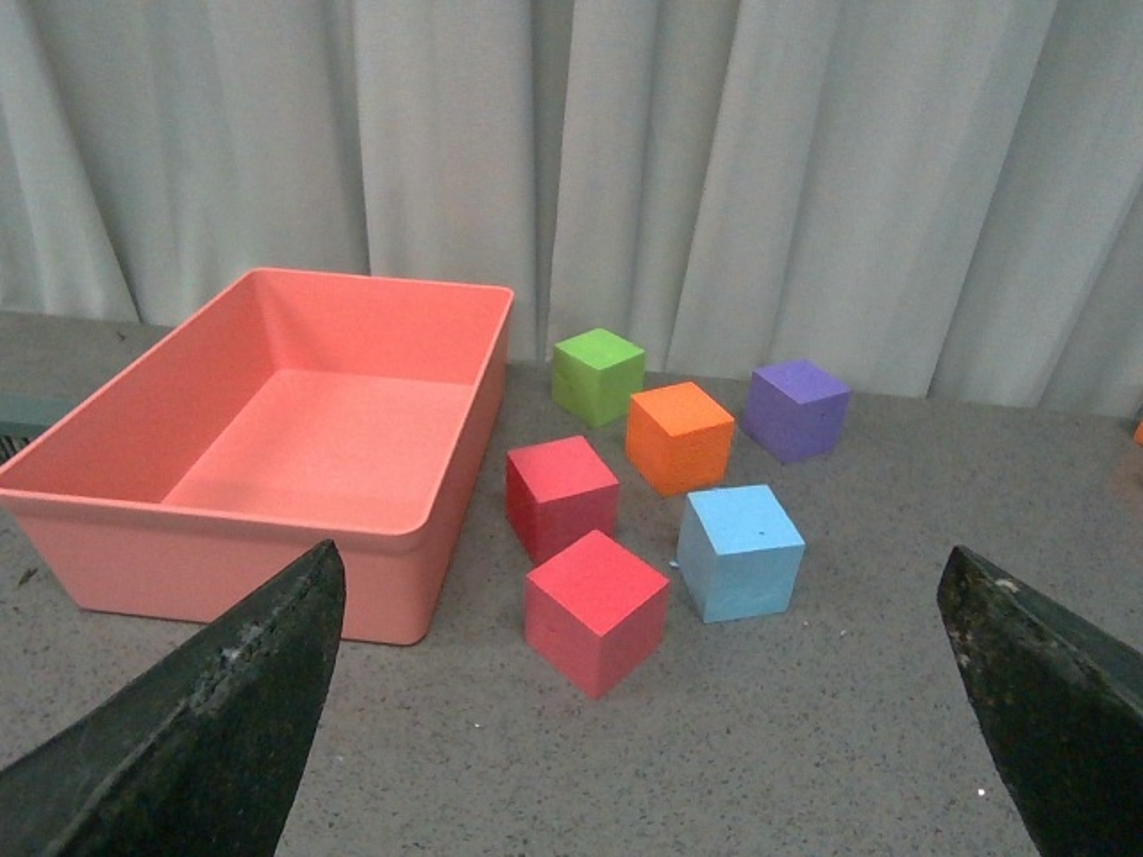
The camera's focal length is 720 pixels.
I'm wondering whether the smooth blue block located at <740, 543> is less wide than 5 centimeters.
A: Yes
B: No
B
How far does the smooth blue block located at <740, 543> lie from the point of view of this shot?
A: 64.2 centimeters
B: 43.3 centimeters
B
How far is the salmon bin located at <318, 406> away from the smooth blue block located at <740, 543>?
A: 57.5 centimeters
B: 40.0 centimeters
B
